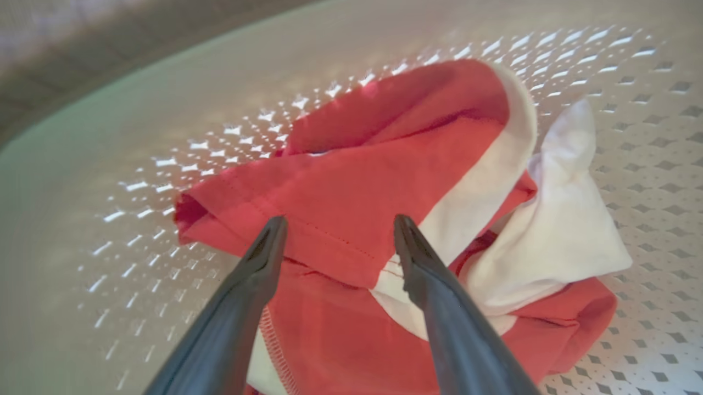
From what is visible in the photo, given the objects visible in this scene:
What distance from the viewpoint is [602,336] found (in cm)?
16.6

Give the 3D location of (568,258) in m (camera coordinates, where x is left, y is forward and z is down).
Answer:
(-0.120, 0.143, 0.039)

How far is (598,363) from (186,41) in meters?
0.363

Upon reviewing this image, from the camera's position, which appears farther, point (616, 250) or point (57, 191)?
point (57, 191)

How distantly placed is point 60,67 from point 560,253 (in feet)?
1.153

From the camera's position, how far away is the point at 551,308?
159 mm

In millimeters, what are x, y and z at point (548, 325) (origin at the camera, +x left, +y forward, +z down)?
(-122, 159, 84)

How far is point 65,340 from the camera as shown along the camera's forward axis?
0.637 feet

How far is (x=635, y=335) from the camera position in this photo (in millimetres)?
154

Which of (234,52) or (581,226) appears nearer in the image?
(581,226)

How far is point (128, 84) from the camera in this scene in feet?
0.633

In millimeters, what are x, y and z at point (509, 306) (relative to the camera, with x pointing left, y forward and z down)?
(-95, 155, 70)

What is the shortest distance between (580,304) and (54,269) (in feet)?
1.210

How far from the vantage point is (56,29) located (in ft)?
0.608

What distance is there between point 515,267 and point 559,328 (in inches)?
2.46

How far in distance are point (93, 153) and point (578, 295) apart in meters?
0.341

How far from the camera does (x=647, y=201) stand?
13.8cm

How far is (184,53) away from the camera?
0.644 ft

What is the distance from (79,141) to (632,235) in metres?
0.373

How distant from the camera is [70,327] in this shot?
0.191m
